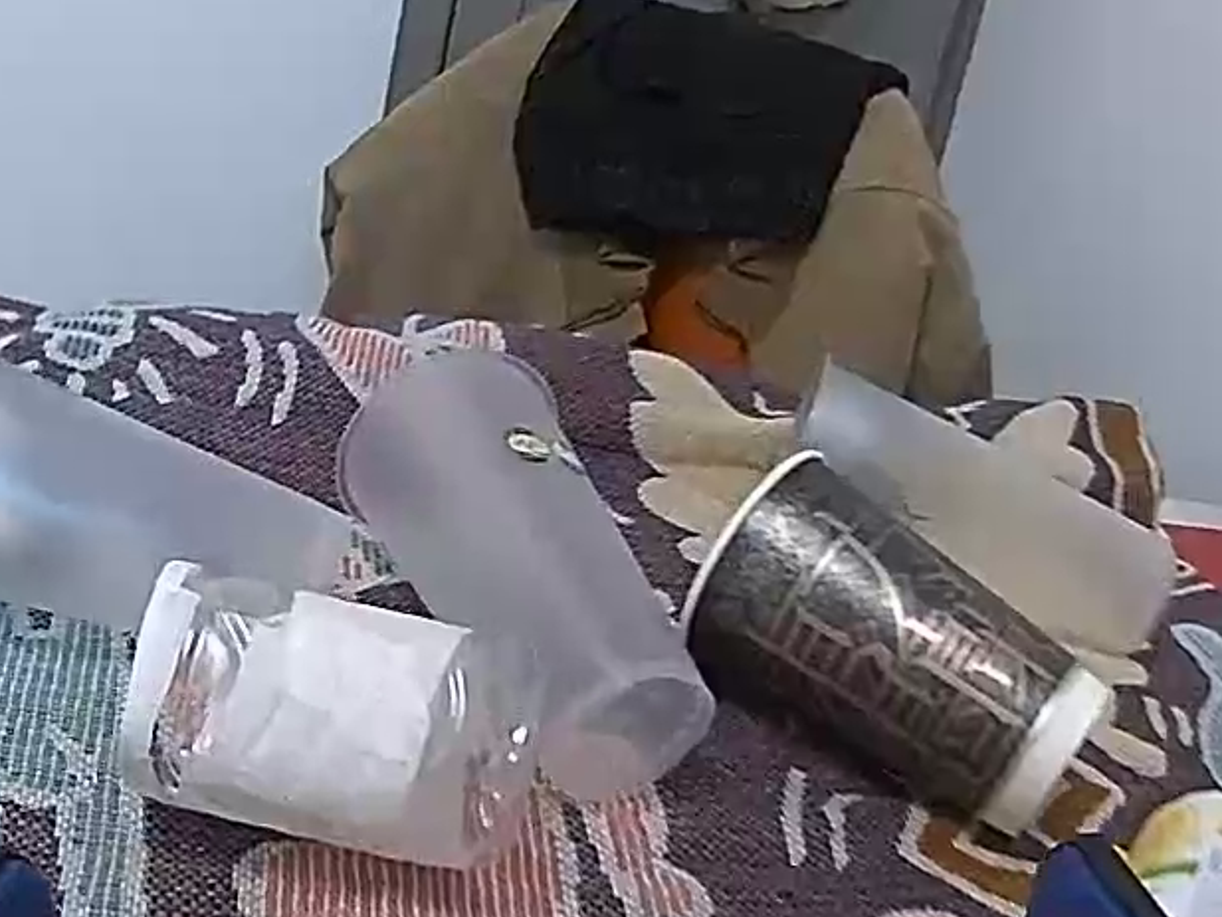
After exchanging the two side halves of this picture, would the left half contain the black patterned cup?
Yes.
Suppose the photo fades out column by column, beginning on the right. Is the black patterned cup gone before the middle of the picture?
Yes.
